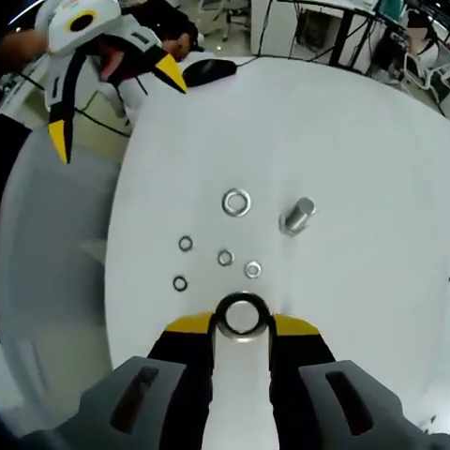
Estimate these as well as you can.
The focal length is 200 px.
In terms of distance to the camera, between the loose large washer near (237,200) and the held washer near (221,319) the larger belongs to the loose large washer.
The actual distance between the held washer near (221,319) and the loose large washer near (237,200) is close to 6 inches.
